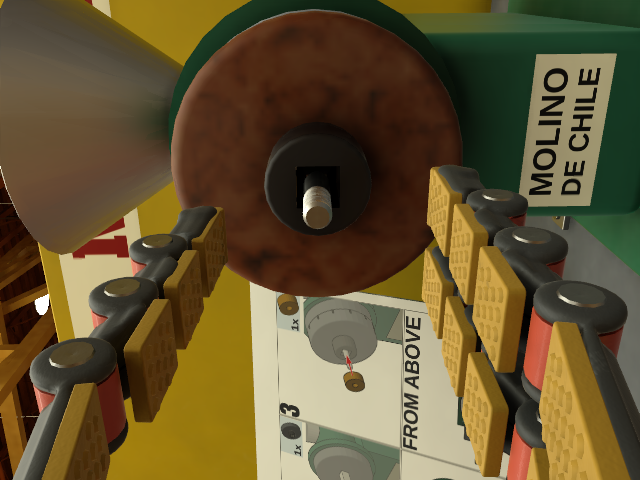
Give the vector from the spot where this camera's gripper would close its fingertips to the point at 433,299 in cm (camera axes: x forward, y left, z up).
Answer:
(0.4, -3.2, -1.1)

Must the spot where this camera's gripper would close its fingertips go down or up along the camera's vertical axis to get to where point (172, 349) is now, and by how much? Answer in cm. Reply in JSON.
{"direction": "down", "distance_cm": 1.8}

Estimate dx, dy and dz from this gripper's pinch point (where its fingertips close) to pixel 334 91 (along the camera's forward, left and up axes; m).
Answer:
(0.070, -0.005, 0.065)

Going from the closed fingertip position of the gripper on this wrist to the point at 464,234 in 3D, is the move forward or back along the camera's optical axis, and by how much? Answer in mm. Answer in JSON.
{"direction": "back", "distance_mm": 32}

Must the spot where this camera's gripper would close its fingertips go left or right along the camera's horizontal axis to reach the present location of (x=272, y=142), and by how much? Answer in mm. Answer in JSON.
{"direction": "left", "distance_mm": 21}

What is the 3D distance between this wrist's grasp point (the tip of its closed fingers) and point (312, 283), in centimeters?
10.4

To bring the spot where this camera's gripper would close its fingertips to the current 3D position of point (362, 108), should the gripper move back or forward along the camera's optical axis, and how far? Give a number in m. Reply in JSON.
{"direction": "forward", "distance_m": 0.073}

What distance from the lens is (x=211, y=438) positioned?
90.2 centimetres

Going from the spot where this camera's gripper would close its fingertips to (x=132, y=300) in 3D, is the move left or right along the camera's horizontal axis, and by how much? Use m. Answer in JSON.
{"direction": "left", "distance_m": 0.042}

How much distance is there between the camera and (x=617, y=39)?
29.8 cm

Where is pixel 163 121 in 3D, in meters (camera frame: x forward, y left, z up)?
(0.323, 0.085, 0.064)

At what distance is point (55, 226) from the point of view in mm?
320

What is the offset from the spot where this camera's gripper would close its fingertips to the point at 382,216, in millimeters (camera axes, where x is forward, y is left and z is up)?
(91, -26, 16)

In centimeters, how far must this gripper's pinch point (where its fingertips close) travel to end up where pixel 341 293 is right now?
10.9

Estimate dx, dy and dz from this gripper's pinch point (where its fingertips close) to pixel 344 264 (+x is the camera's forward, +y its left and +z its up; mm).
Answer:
(100, -10, -5)

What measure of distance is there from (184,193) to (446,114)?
114 millimetres

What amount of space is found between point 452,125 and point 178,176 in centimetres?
11.6

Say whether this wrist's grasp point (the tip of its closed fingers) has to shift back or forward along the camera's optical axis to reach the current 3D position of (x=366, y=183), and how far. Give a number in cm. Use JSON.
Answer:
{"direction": "forward", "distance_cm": 6.2}

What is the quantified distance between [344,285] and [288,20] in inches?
4.57

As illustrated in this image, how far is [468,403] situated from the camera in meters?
0.134
